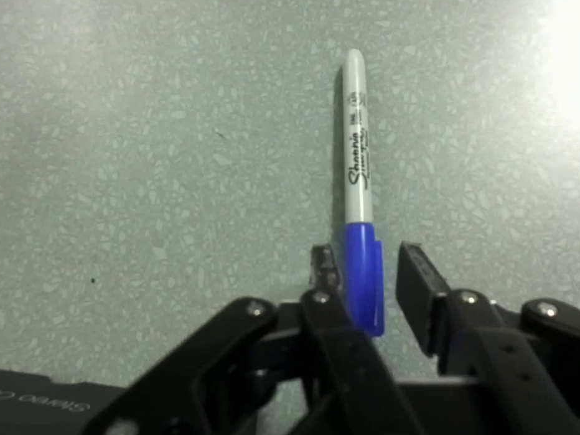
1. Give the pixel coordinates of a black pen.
I can't find the black pen in this picture.
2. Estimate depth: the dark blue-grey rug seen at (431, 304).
The camera can't see the dark blue-grey rug from here.
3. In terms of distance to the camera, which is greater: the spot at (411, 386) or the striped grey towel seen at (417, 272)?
I can't answer that: there isn't a striped grey towel in the photo.
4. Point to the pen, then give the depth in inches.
(358, 179), 8.0 inches
